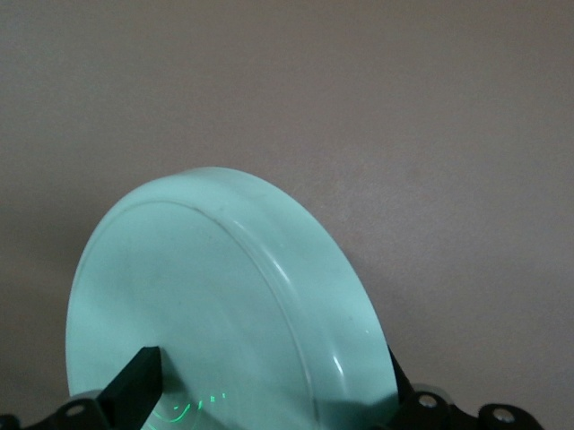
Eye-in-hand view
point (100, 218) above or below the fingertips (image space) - above
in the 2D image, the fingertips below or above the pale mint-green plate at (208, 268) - below
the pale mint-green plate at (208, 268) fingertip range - 7.0 centimetres
